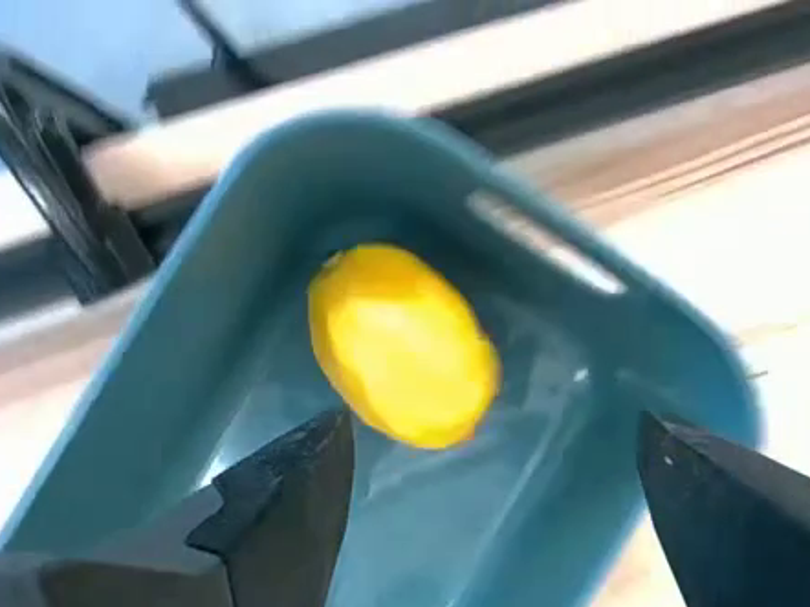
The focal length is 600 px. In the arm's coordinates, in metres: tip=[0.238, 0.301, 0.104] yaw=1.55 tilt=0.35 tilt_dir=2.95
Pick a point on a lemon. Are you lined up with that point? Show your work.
Lemon: at (405, 358)
Where the gripper would land: (470, 401)
Offset right in the picture ≈ -0.019 m
Offset up in the picture ≈ 0.013 m
Picture right, in the arm's axes = (cos(yaw), sin(yaw)) = (cos(1.55), sin(1.55)) = (0.021, 1.000)
Picture up, in the arm's axes = (-sin(yaw), cos(yaw)) = (-1.000, 0.021)
Move = offset right × picture right + offset up × picture up = -0.019 × (0.021, 1.000) + 0.013 × (-1.000, 0.021) = (-0.013, -0.019) m
New position = tip + move = (0.238, 0.301) + (-0.013, -0.019) = (0.225, 0.282) m
Distance to move = √((-0.013)² + (-0.019)²) = 0.023 m
Lined up (within 0.02 m)? 0.023 ≥ 0.02, so no
